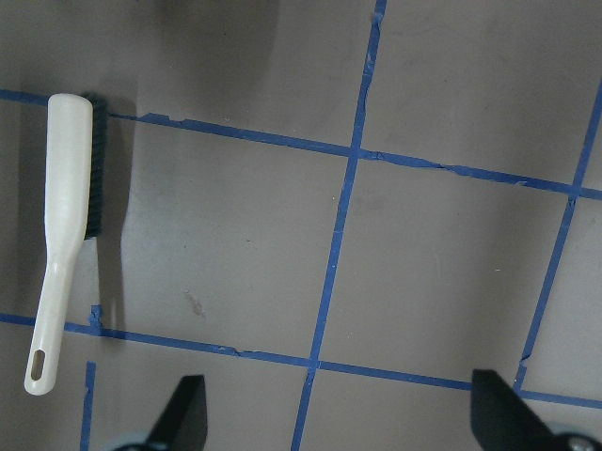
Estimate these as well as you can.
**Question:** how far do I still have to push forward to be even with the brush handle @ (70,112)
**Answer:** 24.6 cm

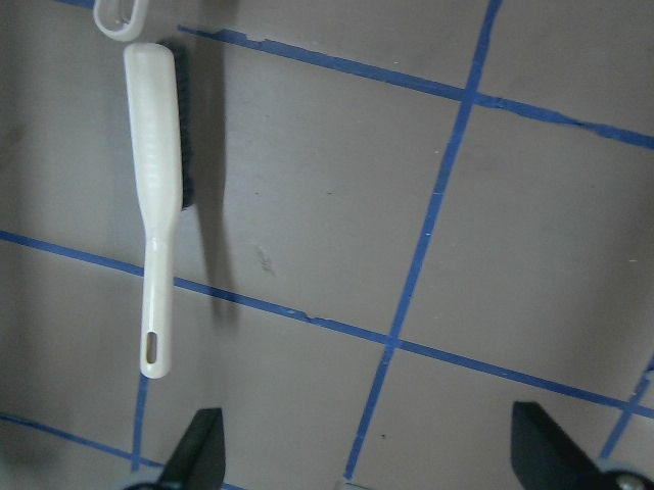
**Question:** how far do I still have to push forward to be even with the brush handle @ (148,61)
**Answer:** 21.6 cm

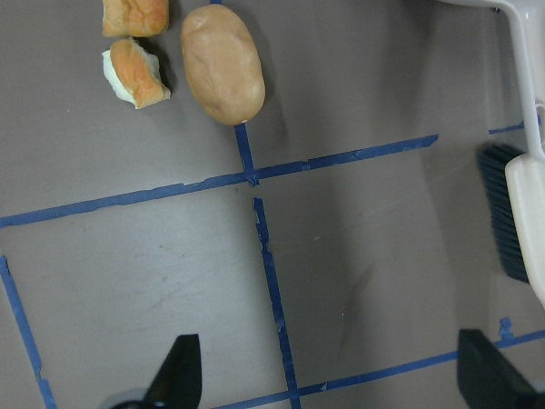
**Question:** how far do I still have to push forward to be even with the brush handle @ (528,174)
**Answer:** 21.3 cm

